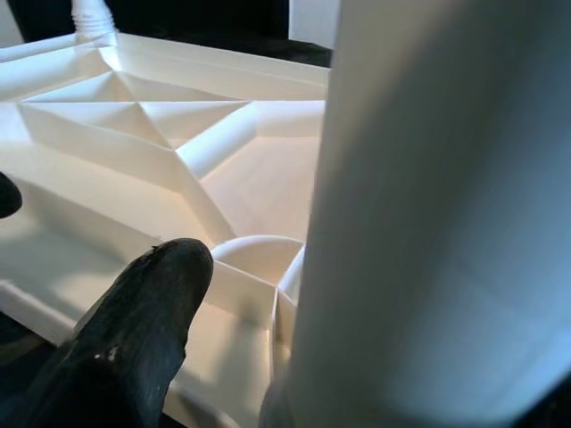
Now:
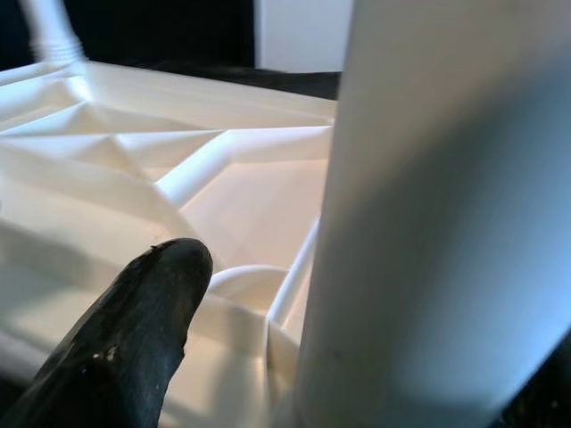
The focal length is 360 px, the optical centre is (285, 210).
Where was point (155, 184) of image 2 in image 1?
[176, 152]
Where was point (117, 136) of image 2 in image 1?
[142, 104]
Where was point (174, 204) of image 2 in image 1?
[195, 175]
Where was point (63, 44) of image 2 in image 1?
[97, 15]
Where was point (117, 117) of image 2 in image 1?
[143, 86]
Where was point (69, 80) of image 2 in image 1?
[100, 50]
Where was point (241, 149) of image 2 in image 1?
[265, 121]
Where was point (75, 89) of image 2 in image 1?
[105, 59]
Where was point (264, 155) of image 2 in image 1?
[289, 128]
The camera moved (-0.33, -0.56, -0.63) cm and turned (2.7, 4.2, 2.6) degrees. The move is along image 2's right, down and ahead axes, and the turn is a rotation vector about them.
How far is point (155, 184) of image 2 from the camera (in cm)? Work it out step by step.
Match in image 1: (176, 152)
Lens distortion: small
With the camera's turn undone = (176, 152) rotated by (-2.7, -4.2, -2.6) degrees = (145, 174)
Disparity in x = 145 − 155 = -10 px
Pixels from centre = 145 − 285 = -140 px
Depth = (focal length × move right − pixels from centre × move ahead) ÷ disparity = (360 × (-0.33) − (-140) × (-0.63)) ÷ (-10) = (-118.8 − 88.2) ÷ (-10) = -207 ÷ (-10) = 20.7 cm
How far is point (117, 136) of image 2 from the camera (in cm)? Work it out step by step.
Match in image 1: (142, 104)
Lens distortion: small
With the camera's turn undone = (142, 104) rotated by (-2.7, -4.2, -2.6) degrees = (108, 126)
Disparity in y = 126 − 136 = -10 px
Pixels from centre = 126 − 210 = -84 px
Depth = (focal length × move down − pixels from centre × move ahead) ÷ disparity = (360 × (-0.56) − (-84) × (-0.63)) ÷ (-10) = (-201.6 − 52.92) ÷ (-10) = -254.52 ÷ (-10) = 25.5 cm
